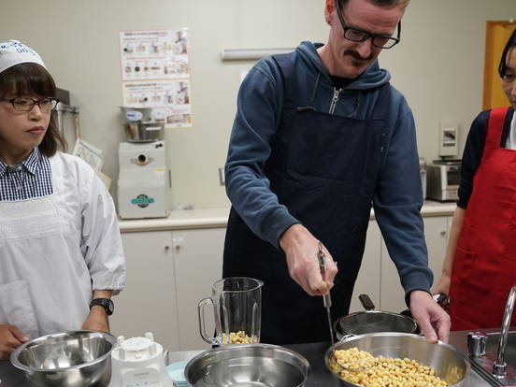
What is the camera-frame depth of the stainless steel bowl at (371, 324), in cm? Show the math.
Opposite edges: (335, 326), (414, 320)
Physical size across the view ≈ 21.1 cm
Size in pixels = √((414 - 335)² + (326 - 320)²) = 79 px
Focal length ≈ 490 px
Depth = focal length × physical size / size in pixels = 490 × 21.1 / 79 = 130.9 cm
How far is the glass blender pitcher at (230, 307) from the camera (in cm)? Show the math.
Opposite edges: (229, 277), (229, 344)
Physical size across the view ≈ 16.7 cm
Size in pixels = 344 - 277 = 67 px
Depth = focal length × physical size / size in pixels = 490 × 16.7 / 67 = 122.1 cm
